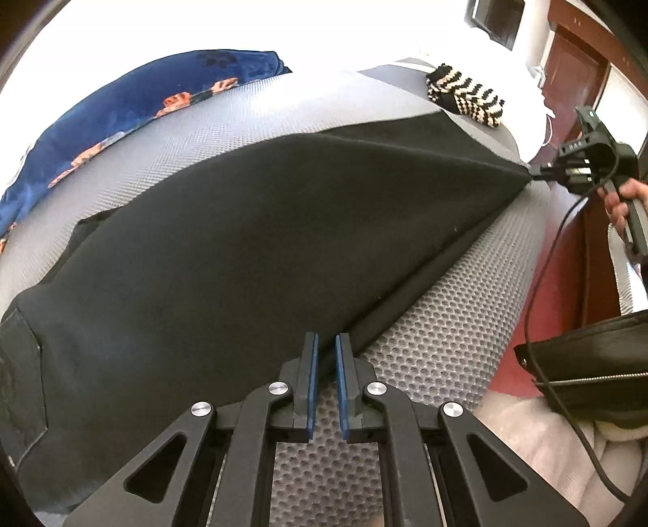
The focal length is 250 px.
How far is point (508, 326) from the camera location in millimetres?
149

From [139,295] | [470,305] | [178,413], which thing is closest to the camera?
[178,413]

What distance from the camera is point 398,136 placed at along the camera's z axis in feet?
0.880

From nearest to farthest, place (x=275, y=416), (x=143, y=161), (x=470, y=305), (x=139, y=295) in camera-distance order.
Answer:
(x=275, y=416)
(x=139, y=295)
(x=470, y=305)
(x=143, y=161)

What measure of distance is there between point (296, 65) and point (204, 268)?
0.609 metres

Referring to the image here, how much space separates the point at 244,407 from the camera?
6.2 cm

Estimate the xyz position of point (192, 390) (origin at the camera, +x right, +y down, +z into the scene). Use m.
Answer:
(-0.067, 0.060, 0.104)

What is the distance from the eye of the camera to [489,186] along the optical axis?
0.221 m

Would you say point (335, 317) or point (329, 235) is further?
point (329, 235)

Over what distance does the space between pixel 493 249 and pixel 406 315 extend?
0.118 m

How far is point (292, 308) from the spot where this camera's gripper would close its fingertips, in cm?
2.3

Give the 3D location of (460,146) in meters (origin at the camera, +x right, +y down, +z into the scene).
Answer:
(0.191, -0.178, 0.280)

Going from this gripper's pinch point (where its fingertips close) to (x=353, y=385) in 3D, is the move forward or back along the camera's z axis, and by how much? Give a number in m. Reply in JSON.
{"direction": "back", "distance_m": 0.056}

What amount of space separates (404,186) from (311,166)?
8.0 centimetres

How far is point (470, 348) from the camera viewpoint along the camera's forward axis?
0.464ft

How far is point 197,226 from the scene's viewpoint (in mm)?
147

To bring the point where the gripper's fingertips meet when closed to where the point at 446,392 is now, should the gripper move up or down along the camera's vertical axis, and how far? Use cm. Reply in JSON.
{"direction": "down", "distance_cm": 3.8}

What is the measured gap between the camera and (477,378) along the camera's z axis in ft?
0.425

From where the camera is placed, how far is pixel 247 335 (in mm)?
122

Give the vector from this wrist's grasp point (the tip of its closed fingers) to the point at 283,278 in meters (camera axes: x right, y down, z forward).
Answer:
(-0.023, -0.032, 0.009)

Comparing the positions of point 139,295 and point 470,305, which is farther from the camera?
point 470,305

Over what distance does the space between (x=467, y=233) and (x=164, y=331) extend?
0.237m

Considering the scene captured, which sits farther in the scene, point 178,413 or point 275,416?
point 178,413

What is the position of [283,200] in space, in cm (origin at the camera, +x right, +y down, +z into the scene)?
(-2.8, -5.0, 16.5)

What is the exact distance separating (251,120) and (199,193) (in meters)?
0.201

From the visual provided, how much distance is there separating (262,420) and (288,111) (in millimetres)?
374

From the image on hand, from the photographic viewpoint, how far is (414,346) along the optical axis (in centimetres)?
14.3
